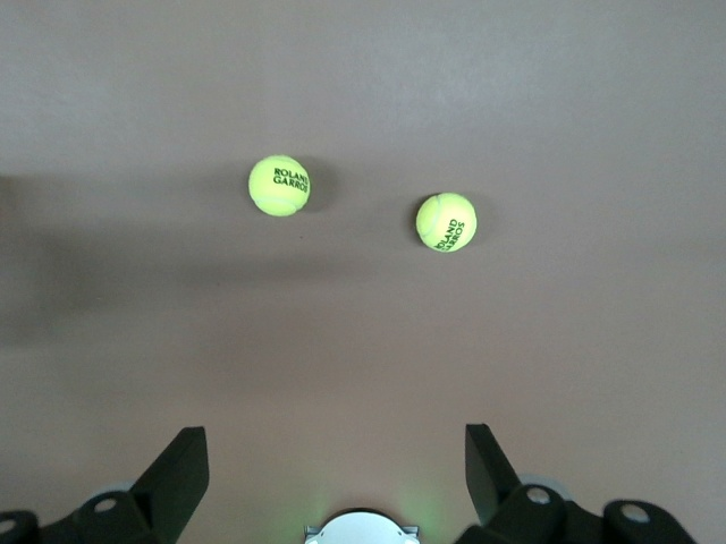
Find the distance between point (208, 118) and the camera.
50.9 cm
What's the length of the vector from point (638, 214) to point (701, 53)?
18.3 cm
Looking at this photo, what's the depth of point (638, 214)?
54.0 cm
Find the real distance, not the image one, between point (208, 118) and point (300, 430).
44.6 cm
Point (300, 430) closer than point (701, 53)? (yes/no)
No
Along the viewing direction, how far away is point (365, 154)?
52.1 cm
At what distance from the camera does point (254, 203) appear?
54.1 cm
